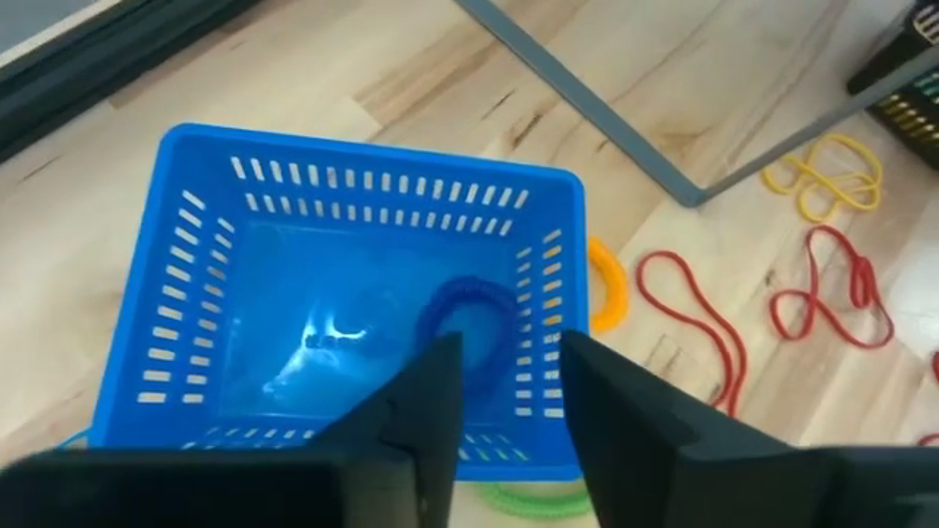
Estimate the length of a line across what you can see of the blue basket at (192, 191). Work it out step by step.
Real size ≈ 15.1 cm
Opposite edges: (126, 282), (586, 327)
Apparent size = sqrt((586 - 126)^2 + (327 - 282)^2) = 462 px
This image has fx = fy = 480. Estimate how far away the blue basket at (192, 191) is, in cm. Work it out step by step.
Distance = focal length * real size / apparent size = 480 * 15.1 / 462 = 15.7 cm
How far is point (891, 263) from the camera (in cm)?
28.0
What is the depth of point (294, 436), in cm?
18.7
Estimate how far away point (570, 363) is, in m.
0.096
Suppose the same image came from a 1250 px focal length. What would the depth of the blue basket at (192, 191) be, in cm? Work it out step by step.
Distance = focal length * real size / apparent size = 1250 * 15.1 / 462 = 40.9 cm
